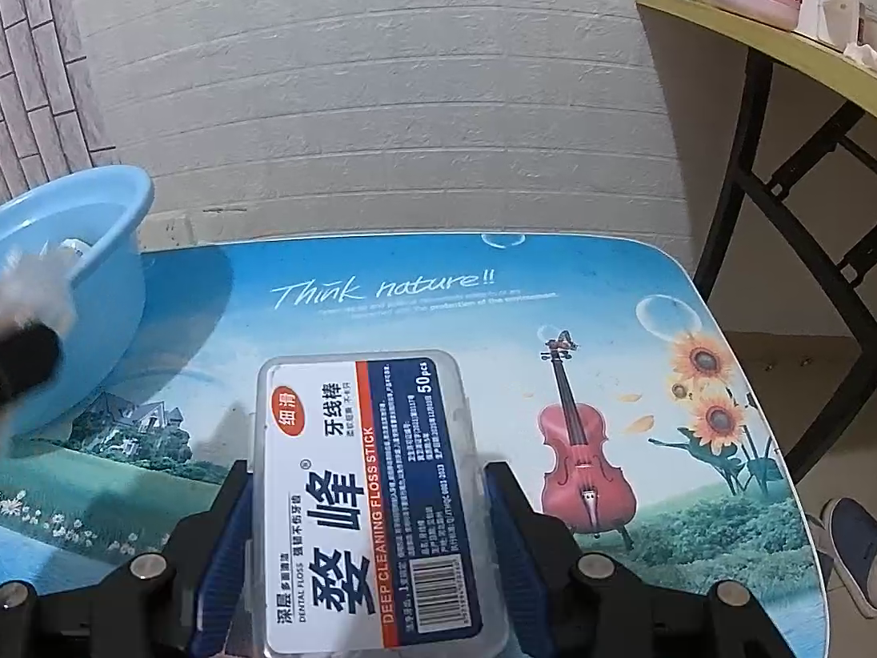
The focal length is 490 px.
Q1. Find the distance between the label at 366,521 and the camera. Round it. Reply in plain English.
A1. Approximately 4 in.

Q2. Is the breadth of the label at 366,521 smaller than 0.9 in? Write 1 for yes and 0 for no.
A2. 0

